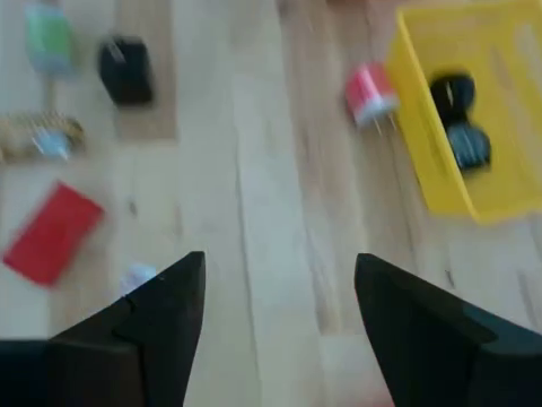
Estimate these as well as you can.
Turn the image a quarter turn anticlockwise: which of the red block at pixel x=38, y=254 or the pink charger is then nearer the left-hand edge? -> The pink charger
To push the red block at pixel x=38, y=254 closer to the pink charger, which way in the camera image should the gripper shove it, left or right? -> Right
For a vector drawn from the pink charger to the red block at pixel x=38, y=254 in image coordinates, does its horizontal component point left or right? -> Left
